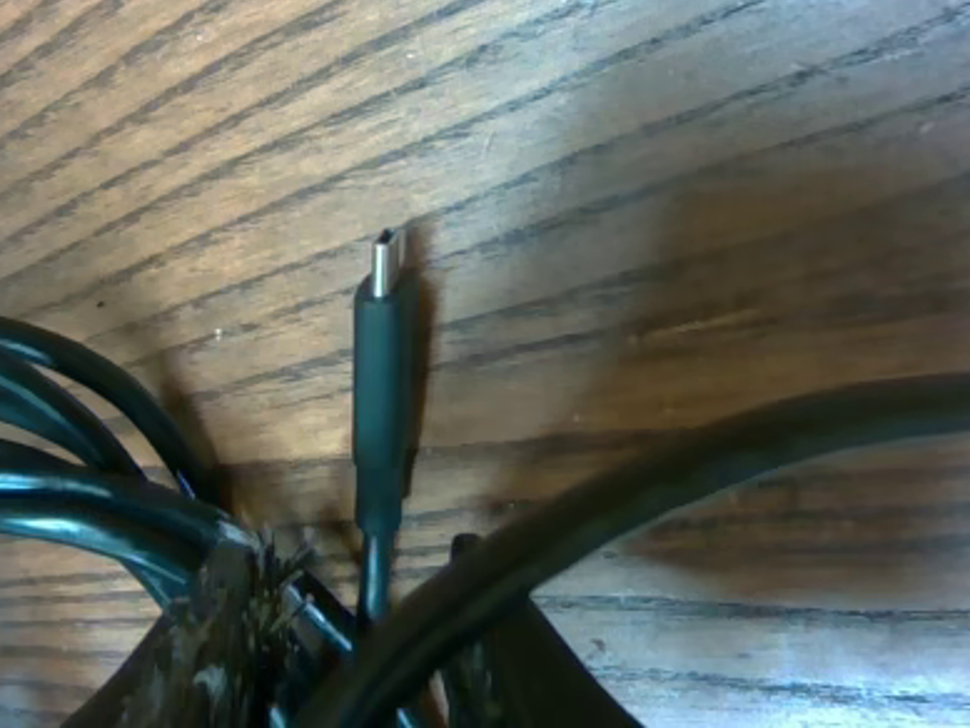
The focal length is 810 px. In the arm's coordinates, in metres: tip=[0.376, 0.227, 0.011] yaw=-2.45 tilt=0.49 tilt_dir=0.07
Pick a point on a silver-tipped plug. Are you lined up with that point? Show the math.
Silver-tipped plug: pixel (380, 357)
Going straight down, the gripper lands at: (427, 506)
Offset right in the picture ≈ -0.005 m
Offset up in the picture ≈ 0.022 m
Picture right, in the arm's axes = (cos(yaw), sin(yaw)) = (cos(-2.45), sin(-2.45)) = (-0.770, -0.638)
Picture up, in the arm's axes = (-sin(yaw), cos(yaw)) = (0.638, -0.770)
Move = offset right × picture right + offset up × picture up = -0.005 × (-0.770, -0.638) + 0.022 × (0.638, -0.770) = (0.018, -0.014) m
New position = tip + move = (0.376, 0.227) + (0.018, -0.014) = (0.394, 0.213) m
Distance to move = √(0.018² + (-0.014)²) = 0.023 m
Lined up (within 0.02 m)? 0.023 ≥ 0.02, so no
